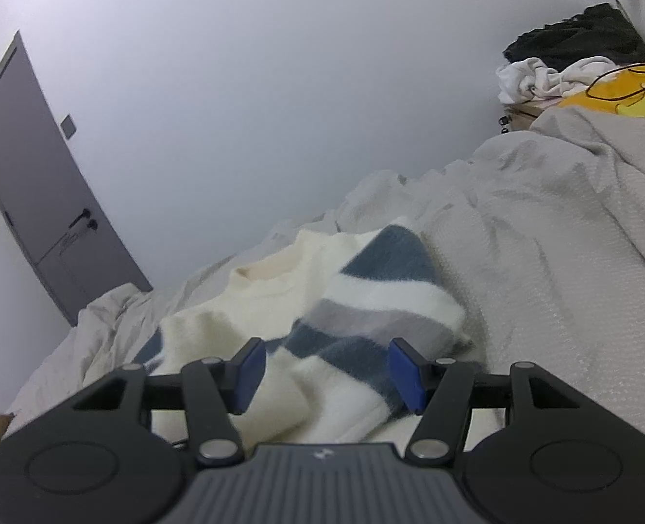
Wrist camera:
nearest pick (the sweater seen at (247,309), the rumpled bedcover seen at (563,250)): The rumpled bedcover.
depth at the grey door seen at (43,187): 148 centimetres.
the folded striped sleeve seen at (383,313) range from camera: 30 centimetres.
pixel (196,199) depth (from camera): 129 centimetres.
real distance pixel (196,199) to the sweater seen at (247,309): 90 centimetres.
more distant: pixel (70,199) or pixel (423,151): Pixel (70,199).
